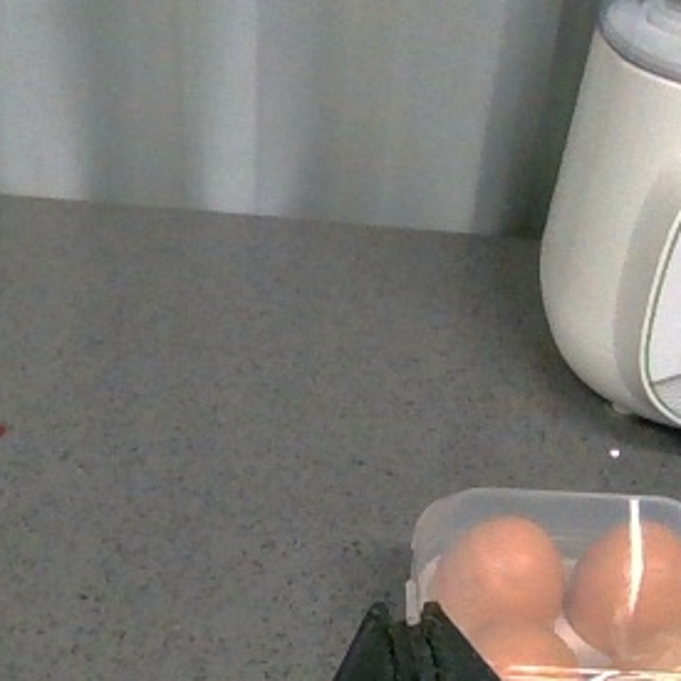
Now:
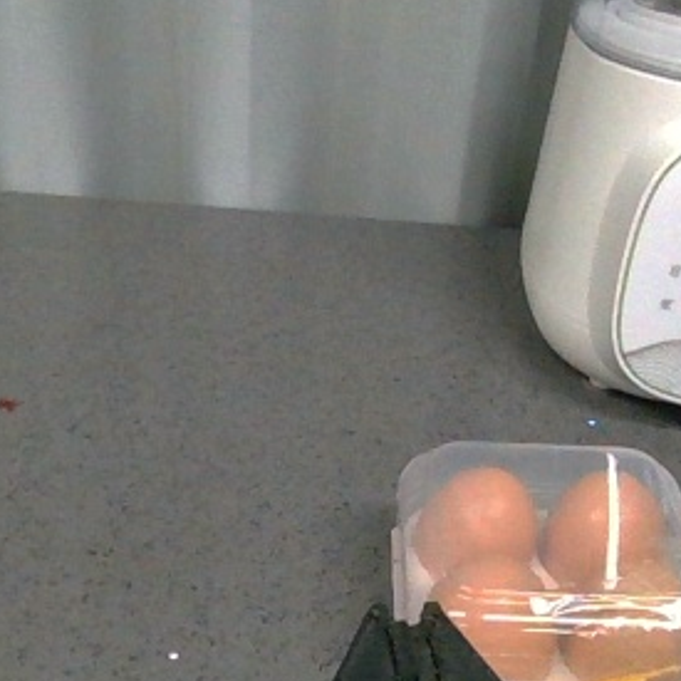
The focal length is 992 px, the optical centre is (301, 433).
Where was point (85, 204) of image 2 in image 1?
[83, 208]
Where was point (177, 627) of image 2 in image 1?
out of view
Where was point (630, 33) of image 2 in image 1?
[663, 40]
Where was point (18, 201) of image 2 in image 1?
[14, 205]
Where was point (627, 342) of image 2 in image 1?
[656, 370]
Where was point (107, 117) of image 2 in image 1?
[107, 119]
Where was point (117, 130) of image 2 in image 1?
[117, 132]
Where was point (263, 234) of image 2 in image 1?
[269, 241]
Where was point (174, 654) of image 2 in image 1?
out of view
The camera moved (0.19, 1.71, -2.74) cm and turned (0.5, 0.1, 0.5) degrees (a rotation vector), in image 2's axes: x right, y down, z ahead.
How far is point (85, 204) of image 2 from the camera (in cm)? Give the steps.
In image 1: (83, 208)
Lens distortion: small
Without the rotation = (83, 208) rotated by (-0.5, -0.1, -0.5) degrees = (80, 219)
Disparity in y = 219 - 204 = 15 px
Pixels from centre = 219 - 433 = -214 px
Depth = (focal length * move down - pixels from centre * move ahead) / disparity = (992 * 1.71 - (-214) * (-2.74)) / 15 = (1696.32 - 586.36) / 15 = 1109.96 / 15 = 74.0 cm
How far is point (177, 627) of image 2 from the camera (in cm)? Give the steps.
In image 1: out of view, so can't triangulate
Depth ~ 35.7 cm
